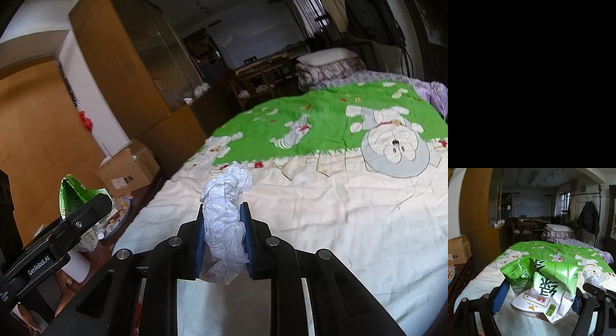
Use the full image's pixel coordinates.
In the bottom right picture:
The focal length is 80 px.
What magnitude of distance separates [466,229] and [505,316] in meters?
1.004

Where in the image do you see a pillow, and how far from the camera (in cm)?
[559, 227], 203.1 cm

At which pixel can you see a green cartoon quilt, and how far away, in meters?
(549,249), 0.697 meters

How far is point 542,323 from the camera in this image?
192mm

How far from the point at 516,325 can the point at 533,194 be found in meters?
4.291

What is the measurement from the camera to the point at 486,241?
34.45 inches

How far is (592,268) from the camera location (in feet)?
1.480

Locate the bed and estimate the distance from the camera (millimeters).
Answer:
(481,284), 325 millimeters

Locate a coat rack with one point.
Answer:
[600,198]

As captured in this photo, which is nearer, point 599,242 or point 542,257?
point 542,257

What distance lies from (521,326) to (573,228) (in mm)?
2641

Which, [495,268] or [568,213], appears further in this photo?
[568,213]

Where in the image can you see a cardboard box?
(455, 253)

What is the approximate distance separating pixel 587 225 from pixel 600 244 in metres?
0.646

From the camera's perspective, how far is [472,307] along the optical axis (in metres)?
0.055

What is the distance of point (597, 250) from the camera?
3.953 feet

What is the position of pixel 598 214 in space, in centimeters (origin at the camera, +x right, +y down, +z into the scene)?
(141.5, -85.1, 126.4)

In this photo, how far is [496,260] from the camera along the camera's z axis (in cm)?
53.5

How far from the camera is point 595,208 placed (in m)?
1.203

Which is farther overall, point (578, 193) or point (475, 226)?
point (578, 193)

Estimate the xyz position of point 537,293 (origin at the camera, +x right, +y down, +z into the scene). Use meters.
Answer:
(0.006, 0.041, 0.077)

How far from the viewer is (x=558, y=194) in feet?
9.549
